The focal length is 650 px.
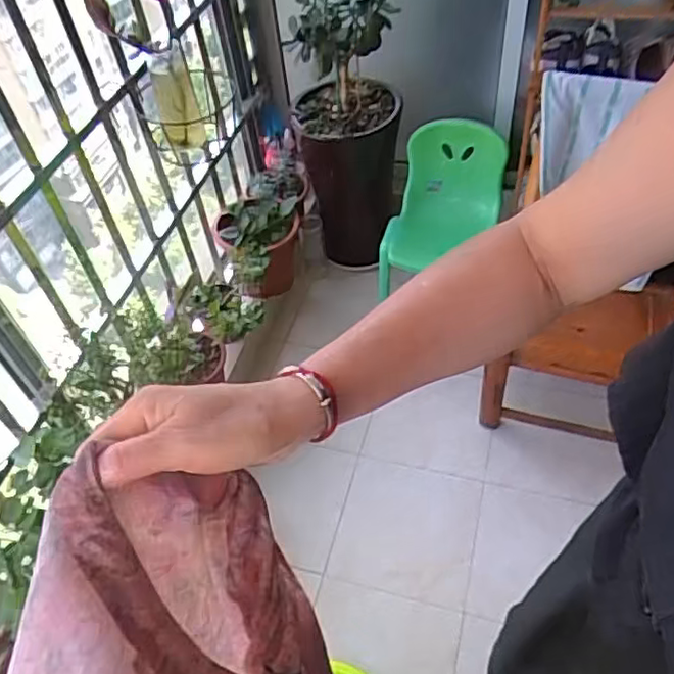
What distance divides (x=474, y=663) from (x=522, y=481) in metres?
0.41

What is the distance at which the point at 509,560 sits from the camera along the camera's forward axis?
1387 millimetres

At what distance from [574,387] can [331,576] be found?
2.319 feet

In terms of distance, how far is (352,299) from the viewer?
1939 millimetres

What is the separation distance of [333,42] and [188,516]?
136.7 cm

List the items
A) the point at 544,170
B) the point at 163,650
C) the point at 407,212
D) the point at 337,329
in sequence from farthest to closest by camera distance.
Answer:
1. the point at 337,329
2. the point at 407,212
3. the point at 544,170
4. the point at 163,650

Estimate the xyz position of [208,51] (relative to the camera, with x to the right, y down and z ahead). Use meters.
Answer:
(-0.281, -0.626, 1.403)

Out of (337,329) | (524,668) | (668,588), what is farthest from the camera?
(337,329)

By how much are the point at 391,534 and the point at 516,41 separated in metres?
1.28

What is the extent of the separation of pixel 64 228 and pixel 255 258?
1.519 ft

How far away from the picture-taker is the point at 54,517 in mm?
328

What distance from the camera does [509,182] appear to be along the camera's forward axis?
1.89 m

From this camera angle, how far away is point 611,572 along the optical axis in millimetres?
524

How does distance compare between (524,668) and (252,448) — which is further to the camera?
(524,668)

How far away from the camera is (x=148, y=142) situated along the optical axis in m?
1.31

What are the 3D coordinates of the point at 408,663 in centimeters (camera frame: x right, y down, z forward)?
(13.6, 61.4, 123.2)

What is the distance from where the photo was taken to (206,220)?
1.63 metres

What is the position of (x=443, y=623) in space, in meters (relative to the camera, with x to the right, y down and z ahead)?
(0.212, 0.568, 1.296)

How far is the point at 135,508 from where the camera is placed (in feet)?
1.13

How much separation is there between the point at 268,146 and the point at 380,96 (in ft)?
1.22

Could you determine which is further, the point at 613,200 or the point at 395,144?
the point at 395,144

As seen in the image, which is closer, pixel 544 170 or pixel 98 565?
pixel 98 565

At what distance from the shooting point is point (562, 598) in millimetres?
663
